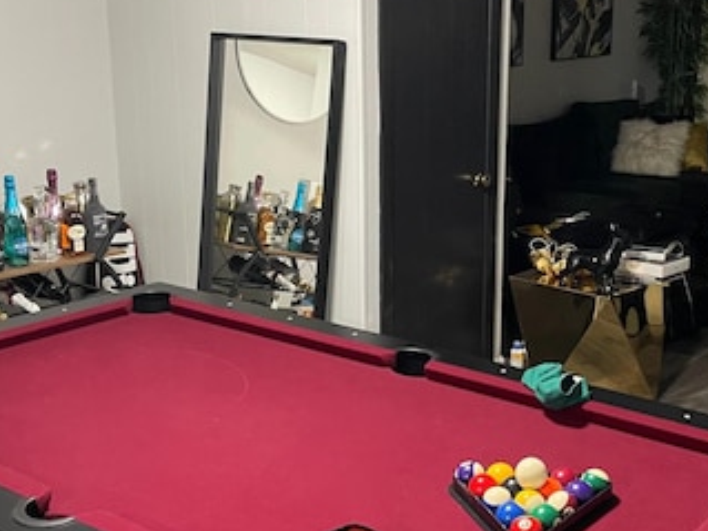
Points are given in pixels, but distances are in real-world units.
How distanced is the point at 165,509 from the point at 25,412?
0.60 m

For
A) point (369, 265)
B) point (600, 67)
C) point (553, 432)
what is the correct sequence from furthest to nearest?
point (600, 67)
point (369, 265)
point (553, 432)

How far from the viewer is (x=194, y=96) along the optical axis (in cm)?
433

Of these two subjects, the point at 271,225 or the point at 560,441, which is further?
the point at 271,225

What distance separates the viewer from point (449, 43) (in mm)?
4121

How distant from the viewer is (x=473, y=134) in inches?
170

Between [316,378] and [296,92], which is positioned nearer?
[316,378]

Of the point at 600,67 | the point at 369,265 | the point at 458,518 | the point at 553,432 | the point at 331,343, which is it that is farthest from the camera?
the point at 600,67

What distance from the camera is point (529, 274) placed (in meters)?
4.49

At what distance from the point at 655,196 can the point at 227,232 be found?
2973 mm

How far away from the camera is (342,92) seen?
12.6 feet

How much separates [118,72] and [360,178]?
139cm

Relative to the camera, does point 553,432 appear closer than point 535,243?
Yes

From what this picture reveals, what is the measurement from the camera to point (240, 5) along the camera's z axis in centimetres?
409

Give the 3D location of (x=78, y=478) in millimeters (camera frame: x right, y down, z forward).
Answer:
(-499, 392, 1973)

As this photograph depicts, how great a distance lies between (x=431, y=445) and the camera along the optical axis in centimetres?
205

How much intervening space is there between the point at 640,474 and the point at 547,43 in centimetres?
546

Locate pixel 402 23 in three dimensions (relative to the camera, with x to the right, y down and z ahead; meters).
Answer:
(0.19, -0.91, 3.91)

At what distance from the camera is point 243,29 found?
4.10 metres

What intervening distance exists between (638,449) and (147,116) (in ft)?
10.2

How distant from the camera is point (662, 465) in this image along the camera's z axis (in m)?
1.93

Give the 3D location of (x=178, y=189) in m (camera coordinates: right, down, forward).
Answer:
(-0.73, -0.32, 4.50)

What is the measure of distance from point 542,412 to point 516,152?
4195 millimetres
